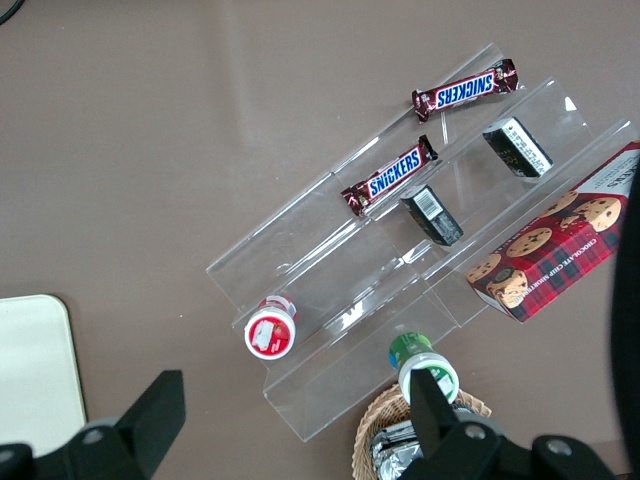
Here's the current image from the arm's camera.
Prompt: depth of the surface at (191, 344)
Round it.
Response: 60cm.

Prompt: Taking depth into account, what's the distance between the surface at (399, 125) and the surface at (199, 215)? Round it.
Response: 32cm.

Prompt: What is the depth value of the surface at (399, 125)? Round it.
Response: 57cm.

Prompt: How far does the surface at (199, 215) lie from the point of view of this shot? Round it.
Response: 58cm.

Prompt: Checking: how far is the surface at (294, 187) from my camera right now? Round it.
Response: 58cm.

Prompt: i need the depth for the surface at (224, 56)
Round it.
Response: 56cm.

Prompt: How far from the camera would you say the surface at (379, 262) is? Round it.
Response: 59cm.

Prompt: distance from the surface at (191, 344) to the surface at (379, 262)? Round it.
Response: 31cm.

